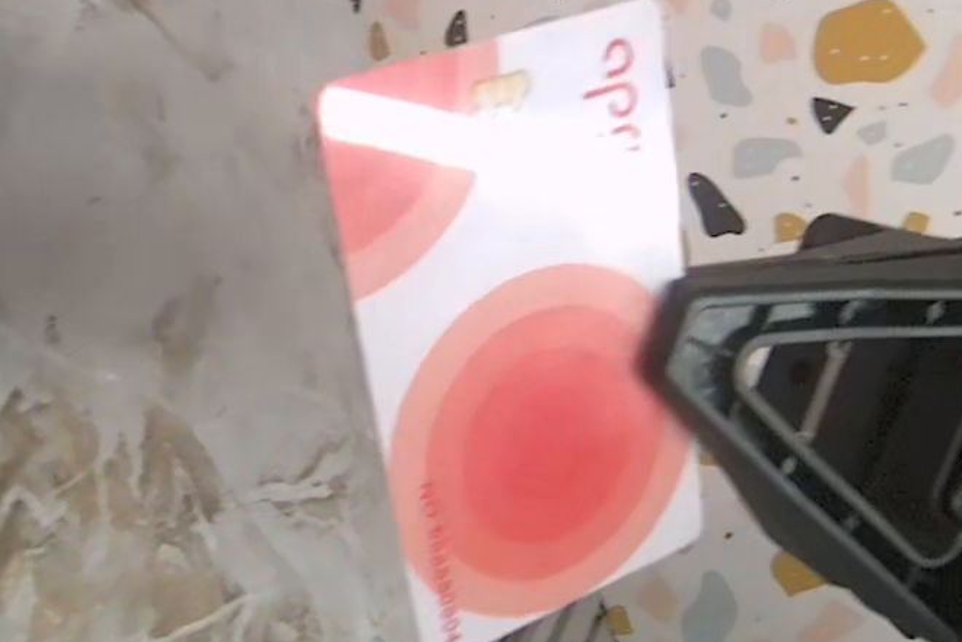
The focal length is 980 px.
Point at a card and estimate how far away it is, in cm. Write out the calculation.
Position in the image: (502, 146)
Edges: (483, 43), (592, 591)
Size in pixels = √((592 − 483)² + (591 − 43)²) = 559 px
True size ≈ 8.2 cm
Distance from the camera = focal length × true size ÷ size in pixels = 980 × 8.2 ÷ 559 = 14.4 cm
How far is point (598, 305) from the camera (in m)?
0.147
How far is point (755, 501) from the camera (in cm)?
16.8
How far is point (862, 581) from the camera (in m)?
0.170
